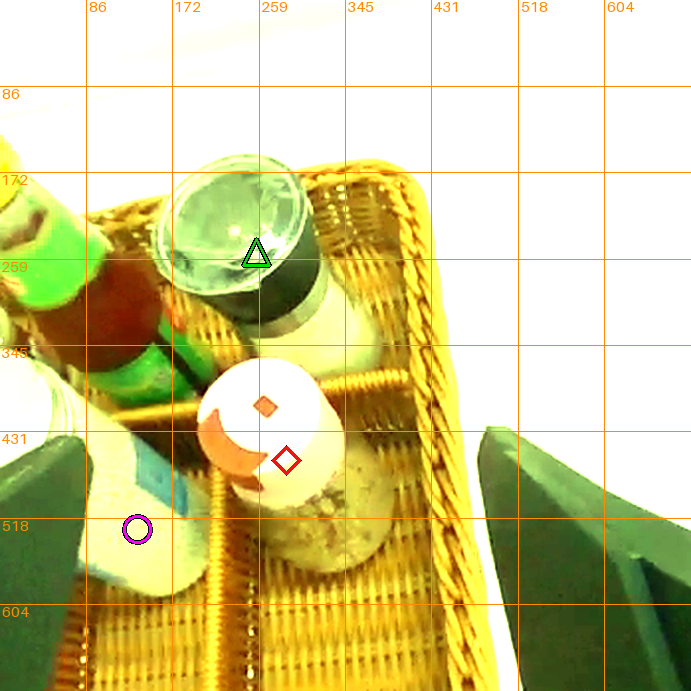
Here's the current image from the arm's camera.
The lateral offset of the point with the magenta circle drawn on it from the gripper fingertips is 6 cm to the left.
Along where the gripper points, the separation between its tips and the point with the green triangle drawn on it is 13 cm.
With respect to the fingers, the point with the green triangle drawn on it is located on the left.
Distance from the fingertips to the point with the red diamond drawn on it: 12 cm.
